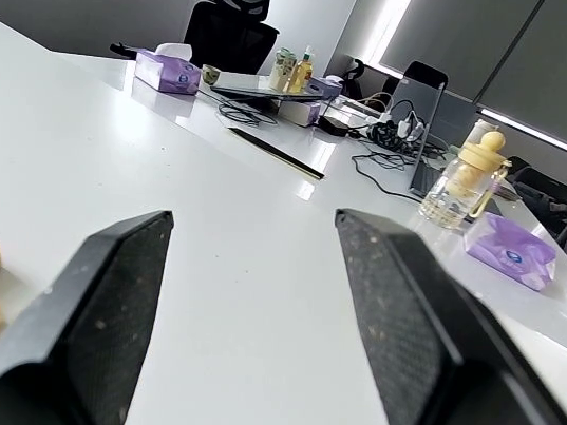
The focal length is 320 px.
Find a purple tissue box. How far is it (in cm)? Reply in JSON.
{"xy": [497, 242], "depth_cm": 53.5}
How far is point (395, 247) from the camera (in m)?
0.071
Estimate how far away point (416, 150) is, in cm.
114.2
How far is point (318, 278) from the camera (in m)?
0.340
